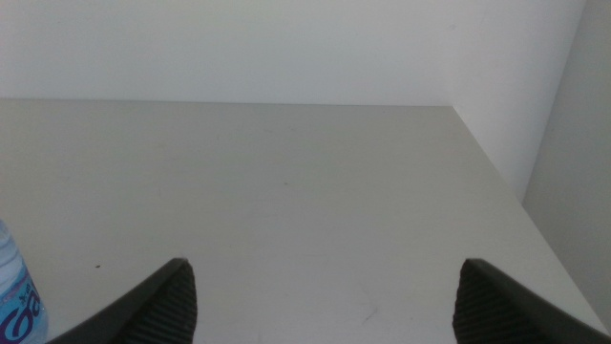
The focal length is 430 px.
* **hand-frame displacement to the bottle at (24, 318):** Left: 0.167 metres, down: 0.093 metres and forward: 0.100 metres
